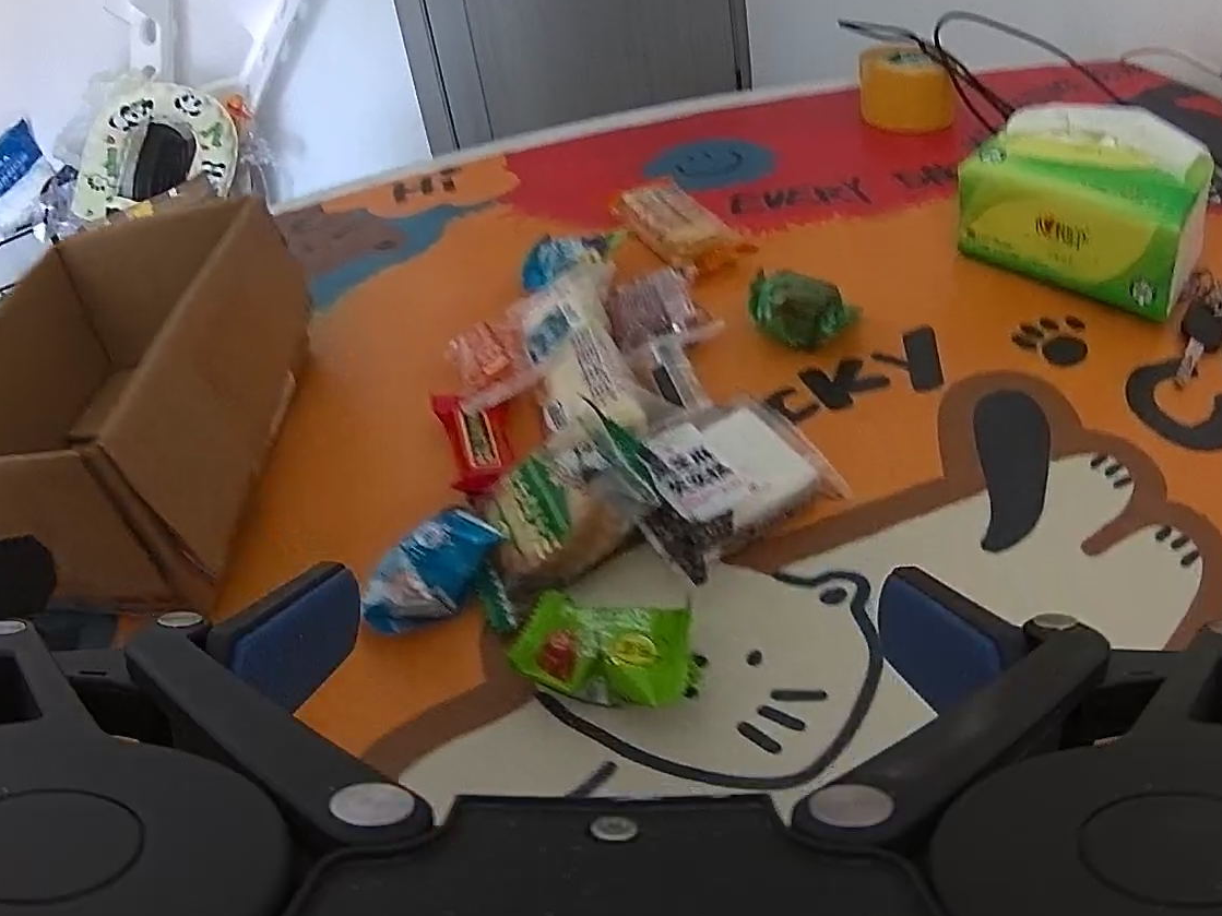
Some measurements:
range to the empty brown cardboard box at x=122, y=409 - 260 millimetres.
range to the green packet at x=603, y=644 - 247 millimetres.
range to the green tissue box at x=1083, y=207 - 361 millimetres.
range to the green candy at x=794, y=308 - 376 millimetres.
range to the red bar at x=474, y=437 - 349 millimetres.
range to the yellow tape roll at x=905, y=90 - 572 millimetres.
